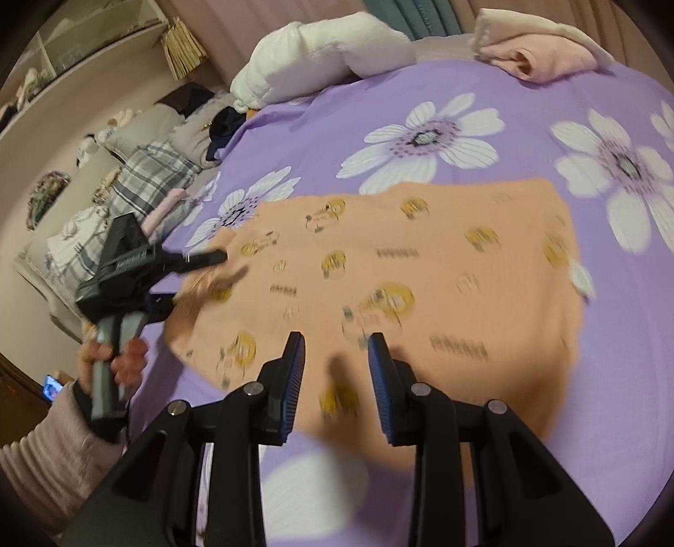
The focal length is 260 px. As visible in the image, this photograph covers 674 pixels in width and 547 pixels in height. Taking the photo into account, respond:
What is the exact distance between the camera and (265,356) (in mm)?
169

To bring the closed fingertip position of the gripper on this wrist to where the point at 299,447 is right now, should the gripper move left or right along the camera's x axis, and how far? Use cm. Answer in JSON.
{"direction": "left", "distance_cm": 2.5}

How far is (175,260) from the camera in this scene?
0.196 m

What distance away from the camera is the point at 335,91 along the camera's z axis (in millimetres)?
454

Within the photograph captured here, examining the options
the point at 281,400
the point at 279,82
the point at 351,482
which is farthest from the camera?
the point at 279,82

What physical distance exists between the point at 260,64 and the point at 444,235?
0.574 meters

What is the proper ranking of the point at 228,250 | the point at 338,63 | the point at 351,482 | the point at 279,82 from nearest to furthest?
the point at 351,482, the point at 228,250, the point at 338,63, the point at 279,82

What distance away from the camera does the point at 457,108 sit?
306 mm

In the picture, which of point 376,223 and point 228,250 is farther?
point 228,250

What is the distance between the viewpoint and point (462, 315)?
133 millimetres

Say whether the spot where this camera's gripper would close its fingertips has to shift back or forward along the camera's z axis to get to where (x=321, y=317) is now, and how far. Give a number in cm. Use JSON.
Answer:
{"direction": "forward", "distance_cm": 4.9}

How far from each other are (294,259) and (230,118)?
0.683m

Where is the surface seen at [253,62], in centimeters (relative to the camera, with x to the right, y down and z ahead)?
(-20.2, -51.0, 43.8)

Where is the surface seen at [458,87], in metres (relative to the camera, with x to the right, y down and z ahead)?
(0.207, -0.322, 0.319)

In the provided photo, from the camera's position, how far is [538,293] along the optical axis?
0.113m

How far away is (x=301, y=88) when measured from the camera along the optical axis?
0.481 m

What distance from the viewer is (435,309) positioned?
0.472 ft

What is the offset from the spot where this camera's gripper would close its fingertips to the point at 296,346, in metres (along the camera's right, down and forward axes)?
(-0.019, -0.006, -0.020)

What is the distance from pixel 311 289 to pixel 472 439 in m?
0.160

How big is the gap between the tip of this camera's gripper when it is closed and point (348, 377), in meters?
0.029

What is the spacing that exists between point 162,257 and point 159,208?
1.631 ft

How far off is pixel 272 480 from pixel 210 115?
115.2 centimetres

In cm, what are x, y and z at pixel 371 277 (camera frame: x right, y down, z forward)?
(2.4, 0.2, 18.3)

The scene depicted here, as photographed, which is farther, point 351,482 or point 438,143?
point 438,143

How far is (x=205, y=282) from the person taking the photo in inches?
10.51

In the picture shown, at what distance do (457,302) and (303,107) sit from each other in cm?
56.9

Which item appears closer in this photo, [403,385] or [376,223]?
[403,385]
